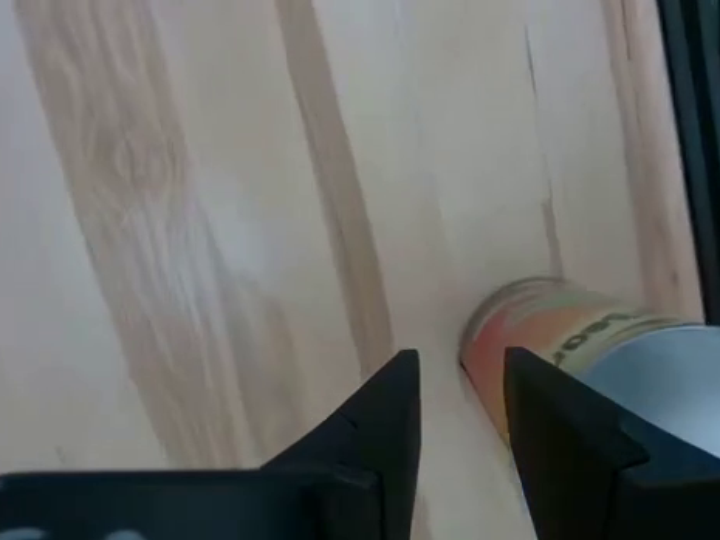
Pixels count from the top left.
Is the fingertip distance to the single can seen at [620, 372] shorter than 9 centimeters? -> Yes
